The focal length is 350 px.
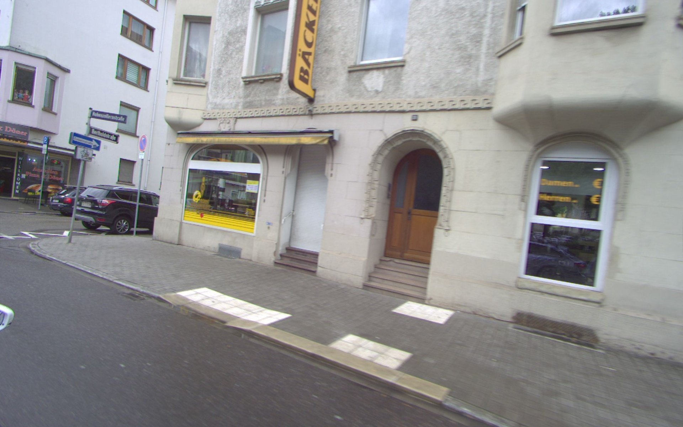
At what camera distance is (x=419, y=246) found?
25.8 ft

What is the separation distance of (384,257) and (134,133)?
23726 mm

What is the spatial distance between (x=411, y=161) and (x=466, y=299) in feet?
10.5

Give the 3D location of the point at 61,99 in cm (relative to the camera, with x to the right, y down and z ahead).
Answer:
(-1585, -670, 1976)

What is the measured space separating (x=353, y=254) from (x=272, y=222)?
94.7 inches

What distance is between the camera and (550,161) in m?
5.99

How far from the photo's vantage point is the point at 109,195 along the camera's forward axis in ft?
41.0

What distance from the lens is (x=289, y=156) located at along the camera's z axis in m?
8.61

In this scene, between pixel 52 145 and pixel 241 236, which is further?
pixel 52 145

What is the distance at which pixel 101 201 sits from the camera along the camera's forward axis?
12.2 metres

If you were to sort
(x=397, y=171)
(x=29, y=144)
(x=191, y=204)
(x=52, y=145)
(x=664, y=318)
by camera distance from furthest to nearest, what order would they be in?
(x=52, y=145) → (x=29, y=144) → (x=191, y=204) → (x=397, y=171) → (x=664, y=318)

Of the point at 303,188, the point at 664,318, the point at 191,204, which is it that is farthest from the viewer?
the point at 191,204

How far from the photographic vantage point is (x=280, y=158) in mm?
8745

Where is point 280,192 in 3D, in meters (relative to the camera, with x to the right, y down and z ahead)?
(-1.54, -0.72, 8.67)

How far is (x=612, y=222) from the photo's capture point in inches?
221

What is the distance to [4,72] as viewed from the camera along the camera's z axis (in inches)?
705

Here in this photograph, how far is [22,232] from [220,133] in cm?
658

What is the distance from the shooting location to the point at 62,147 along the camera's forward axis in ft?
62.4

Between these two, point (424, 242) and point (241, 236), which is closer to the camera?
point (424, 242)

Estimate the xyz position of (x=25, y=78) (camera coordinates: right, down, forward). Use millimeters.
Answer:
(-19572, -8546, 21614)

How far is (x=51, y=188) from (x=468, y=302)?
77.0ft

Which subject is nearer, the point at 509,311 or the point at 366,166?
the point at 509,311

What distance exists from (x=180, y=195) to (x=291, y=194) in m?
3.99
